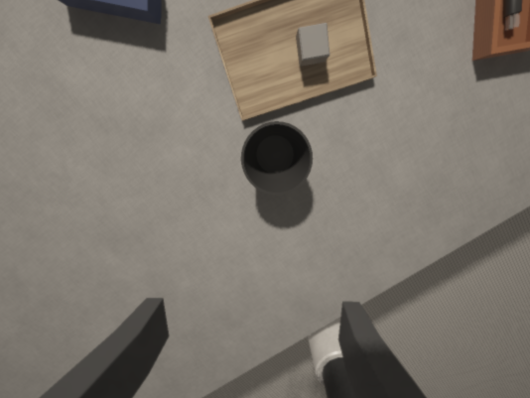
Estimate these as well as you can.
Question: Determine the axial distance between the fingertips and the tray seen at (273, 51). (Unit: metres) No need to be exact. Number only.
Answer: 0.31

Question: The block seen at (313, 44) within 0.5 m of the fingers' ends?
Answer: Yes

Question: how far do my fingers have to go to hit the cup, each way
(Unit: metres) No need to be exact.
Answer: right by 0.00, up by 0.03, forward by 0.31

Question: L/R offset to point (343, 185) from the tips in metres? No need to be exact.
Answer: right by 0.10

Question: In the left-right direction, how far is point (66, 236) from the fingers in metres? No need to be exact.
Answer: left by 0.32

